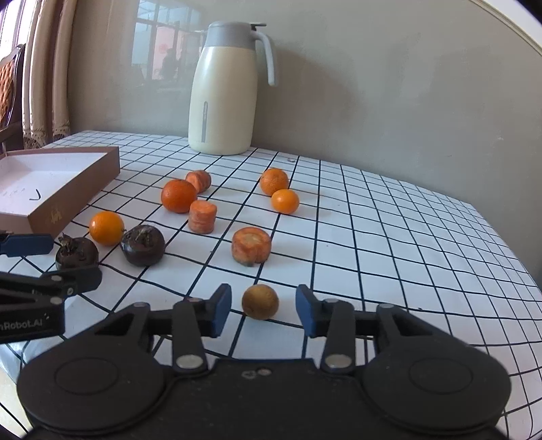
What's the depth of point (227, 80) in this frame? Give it in metres.
0.399 m
From the camera, how far is point (296, 257)? Give it in metres.
0.249 m
Please tell me the depth of point (276, 69) as seen from the camera. Give it in metres.
0.399 m
what depth is point (449, 208) at
Give it in metres.
0.442 m
